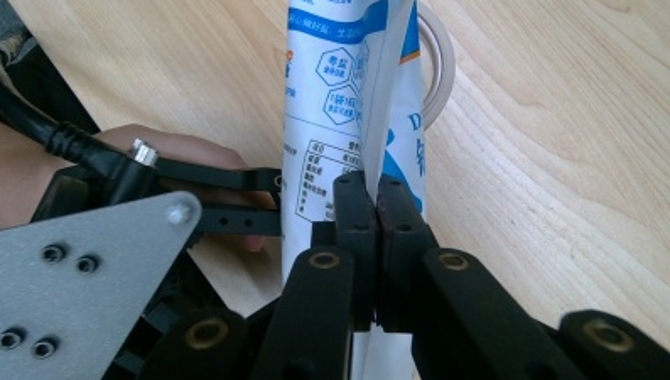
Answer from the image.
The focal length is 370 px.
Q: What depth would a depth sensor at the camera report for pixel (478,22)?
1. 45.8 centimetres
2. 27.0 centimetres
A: 2. 27.0 centimetres
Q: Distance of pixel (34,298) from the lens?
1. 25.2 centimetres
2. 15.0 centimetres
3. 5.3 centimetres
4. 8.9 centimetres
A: 4. 8.9 centimetres
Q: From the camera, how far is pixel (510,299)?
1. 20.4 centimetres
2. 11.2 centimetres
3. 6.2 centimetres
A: 3. 6.2 centimetres
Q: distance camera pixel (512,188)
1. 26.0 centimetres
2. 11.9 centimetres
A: 1. 26.0 centimetres
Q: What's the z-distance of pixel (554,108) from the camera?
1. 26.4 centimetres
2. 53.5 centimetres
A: 1. 26.4 centimetres
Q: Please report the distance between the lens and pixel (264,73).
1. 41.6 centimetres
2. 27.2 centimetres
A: 2. 27.2 centimetres
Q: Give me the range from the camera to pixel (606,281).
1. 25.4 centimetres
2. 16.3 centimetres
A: 1. 25.4 centimetres
